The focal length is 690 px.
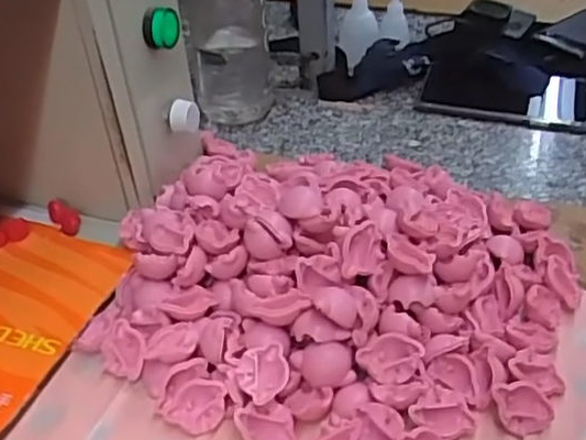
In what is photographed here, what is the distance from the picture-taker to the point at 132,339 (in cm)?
42.5

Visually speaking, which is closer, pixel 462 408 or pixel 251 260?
pixel 462 408

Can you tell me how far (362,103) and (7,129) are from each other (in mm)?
320

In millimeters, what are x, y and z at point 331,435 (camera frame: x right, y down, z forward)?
(21, 116, 372)

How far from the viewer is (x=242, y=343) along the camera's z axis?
0.410 metres

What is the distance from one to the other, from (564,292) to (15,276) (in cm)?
36.6

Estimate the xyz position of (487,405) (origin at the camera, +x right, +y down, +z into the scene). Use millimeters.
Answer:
(110, 105, 387)

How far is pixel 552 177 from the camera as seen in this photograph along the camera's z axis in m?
0.565

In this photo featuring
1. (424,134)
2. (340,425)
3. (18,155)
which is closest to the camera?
(340,425)

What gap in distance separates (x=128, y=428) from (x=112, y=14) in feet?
0.821

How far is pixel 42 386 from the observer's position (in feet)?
1.335

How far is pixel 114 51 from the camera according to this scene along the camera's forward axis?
1.460 feet

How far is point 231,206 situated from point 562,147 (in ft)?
1.030

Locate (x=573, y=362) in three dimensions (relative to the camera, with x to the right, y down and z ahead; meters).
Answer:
(0.171, 0.087, 0.413)

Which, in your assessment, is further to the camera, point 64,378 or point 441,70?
point 441,70

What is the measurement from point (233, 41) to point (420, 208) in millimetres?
297

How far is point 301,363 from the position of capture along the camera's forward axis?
1.300 ft

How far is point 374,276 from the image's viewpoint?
0.411 metres

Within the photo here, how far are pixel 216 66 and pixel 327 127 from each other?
142 millimetres

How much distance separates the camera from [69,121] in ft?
1.558

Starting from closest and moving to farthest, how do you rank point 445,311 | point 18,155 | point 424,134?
point 445,311, point 18,155, point 424,134

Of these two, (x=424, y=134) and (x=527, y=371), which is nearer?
(x=527, y=371)

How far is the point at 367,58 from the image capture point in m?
0.692
